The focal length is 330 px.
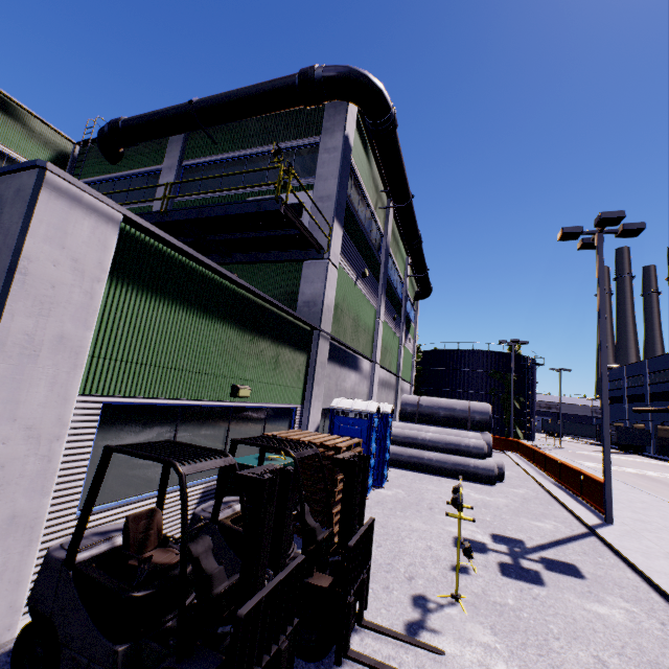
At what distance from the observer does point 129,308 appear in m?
4.92

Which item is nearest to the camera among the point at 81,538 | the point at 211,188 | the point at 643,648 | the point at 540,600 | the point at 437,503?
the point at 81,538

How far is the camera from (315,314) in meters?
11.2

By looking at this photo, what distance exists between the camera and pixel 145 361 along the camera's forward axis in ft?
17.1

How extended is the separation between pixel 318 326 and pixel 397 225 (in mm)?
15090

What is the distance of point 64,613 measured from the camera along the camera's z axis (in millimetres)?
3094

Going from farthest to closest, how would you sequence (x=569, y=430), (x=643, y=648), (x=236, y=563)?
(x=569, y=430)
(x=643, y=648)
(x=236, y=563)

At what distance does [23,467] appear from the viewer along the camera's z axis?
142 inches

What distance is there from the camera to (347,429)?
10945 millimetres

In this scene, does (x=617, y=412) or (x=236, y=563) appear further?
(x=617, y=412)

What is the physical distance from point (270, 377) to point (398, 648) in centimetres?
583

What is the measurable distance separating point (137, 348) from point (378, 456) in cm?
951

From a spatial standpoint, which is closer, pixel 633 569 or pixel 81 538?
pixel 81 538

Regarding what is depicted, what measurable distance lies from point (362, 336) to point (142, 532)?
529 inches

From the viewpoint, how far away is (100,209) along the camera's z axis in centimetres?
426

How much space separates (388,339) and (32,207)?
65.4 feet

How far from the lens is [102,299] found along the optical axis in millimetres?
4559

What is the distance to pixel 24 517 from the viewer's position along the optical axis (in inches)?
143

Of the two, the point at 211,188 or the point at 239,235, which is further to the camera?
the point at 211,188

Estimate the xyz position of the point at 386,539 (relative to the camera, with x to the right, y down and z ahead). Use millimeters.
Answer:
(1155, 4586, 7469)

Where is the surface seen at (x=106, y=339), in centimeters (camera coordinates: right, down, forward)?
(-316, 6, 462)

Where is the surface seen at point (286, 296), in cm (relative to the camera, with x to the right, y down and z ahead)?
(-170, -136, 1195)

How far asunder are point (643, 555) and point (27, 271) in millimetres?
12904
